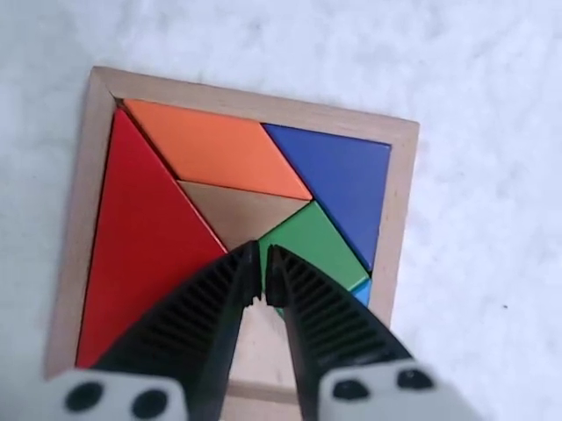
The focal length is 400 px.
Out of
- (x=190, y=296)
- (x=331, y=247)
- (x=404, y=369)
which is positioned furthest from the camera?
(x=331, y=247)

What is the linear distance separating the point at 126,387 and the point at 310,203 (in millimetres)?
87

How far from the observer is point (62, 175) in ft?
0.493

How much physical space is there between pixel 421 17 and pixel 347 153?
0.061 meters

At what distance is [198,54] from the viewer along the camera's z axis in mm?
151

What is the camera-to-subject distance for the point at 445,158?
0.497ft

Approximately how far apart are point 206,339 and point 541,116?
14.7 cm

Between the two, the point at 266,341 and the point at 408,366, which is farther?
the point at 266,341

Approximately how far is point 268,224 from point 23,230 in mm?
92

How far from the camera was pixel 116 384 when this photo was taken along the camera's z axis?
0.075 m

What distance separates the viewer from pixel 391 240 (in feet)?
0.473

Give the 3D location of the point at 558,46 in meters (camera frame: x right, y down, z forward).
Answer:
(0.109, -0.061, 0.153)

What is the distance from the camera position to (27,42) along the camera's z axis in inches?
5.90

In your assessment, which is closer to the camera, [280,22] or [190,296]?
[190,296]

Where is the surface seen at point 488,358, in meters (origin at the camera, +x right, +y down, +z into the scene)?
(0.080, 0.058, 0.151)

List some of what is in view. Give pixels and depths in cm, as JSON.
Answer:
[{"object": "red triangle", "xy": [145, 238], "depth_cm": 14.3}, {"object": "orange parallelogram", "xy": [215, 149], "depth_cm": 14.3}, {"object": "square wooden tray", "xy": [255, 98], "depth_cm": 14.3}, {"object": "blue triangle", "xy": [342, 180], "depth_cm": 14.3}, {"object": "green square", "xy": [312, 250], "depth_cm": 14.3}]

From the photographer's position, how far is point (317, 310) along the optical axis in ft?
0.327

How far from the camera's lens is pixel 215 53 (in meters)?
0.151
